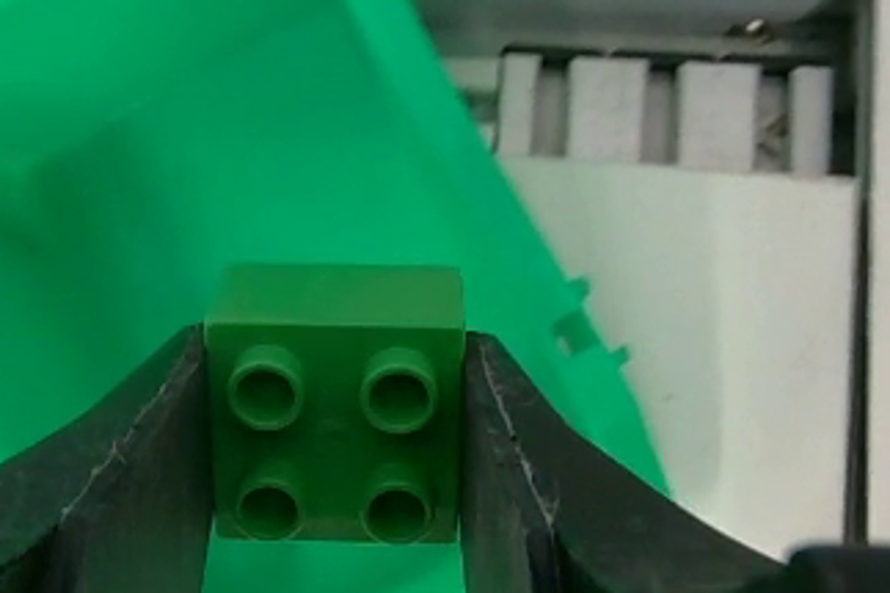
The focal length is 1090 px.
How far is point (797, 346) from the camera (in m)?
0.261
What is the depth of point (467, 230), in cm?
20.5
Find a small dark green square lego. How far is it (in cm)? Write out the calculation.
Location: (334, 362)
Endpoints: (331, 538), (337, 265)
Size in the image = √((337 − 331)² + (538 − 265)²) = 273 px
True size ≈ 3.5 cm
Depth = focal length × true size / size in the image = 1090 × 3.5 / 273 = 14.0 cm
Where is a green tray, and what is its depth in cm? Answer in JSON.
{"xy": [194, 81], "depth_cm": 29.3}
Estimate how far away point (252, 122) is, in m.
0.289
